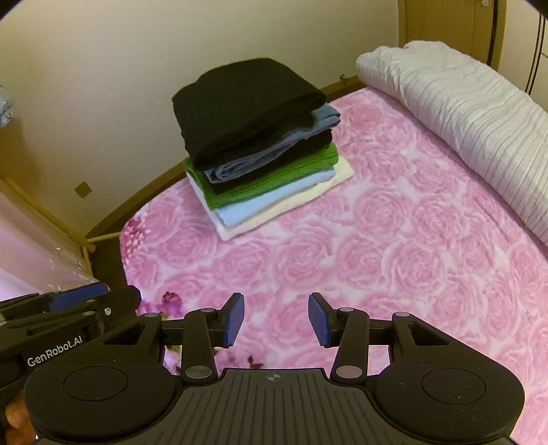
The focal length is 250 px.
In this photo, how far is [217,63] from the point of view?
1.17m

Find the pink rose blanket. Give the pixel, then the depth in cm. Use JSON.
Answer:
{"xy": [394, 260], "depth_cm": 45.0}

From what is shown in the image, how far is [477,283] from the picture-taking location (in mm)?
384

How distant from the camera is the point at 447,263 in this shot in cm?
42.0

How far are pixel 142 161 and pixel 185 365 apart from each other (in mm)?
1626

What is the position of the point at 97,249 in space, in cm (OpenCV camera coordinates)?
(-109.4, 2.0, 137.1)

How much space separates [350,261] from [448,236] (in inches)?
8.79

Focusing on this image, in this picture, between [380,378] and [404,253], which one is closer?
[380,378]

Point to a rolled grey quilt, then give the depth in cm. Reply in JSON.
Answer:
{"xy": [462, 113], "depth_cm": 43.9}

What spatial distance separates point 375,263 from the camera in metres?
0.46

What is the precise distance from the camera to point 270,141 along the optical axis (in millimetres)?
369

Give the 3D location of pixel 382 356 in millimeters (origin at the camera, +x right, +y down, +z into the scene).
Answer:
(182, 180, 372)

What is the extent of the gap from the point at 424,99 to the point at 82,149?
157.3 centimetres

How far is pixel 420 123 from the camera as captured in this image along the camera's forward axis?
0.58 metres

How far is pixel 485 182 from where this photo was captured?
46.7 cm

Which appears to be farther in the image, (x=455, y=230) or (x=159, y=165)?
(x=159, y=165)

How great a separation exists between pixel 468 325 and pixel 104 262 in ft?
5.46

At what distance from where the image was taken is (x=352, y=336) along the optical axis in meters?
0.08

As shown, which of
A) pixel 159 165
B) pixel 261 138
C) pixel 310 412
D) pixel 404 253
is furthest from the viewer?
pixel 159 165
